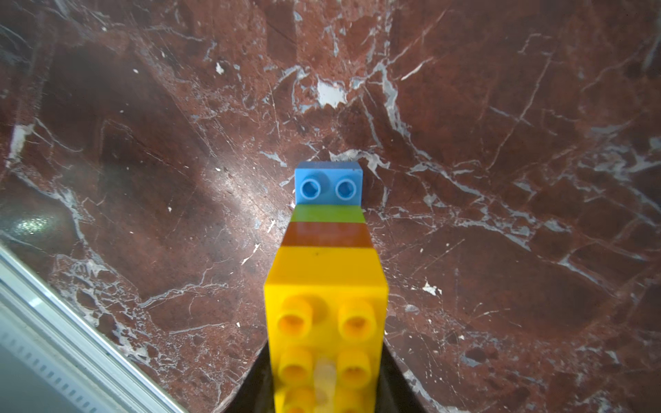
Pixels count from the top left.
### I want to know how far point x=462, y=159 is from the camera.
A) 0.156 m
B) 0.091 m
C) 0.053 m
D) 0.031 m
A)

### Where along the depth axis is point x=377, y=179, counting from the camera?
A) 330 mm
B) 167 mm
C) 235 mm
B)

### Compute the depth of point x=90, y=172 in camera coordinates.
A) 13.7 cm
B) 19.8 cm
B)

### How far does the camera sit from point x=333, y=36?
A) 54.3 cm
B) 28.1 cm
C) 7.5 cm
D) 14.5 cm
D)

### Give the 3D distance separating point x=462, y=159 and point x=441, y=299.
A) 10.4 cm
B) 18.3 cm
A)

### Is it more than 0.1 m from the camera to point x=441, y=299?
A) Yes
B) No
A)

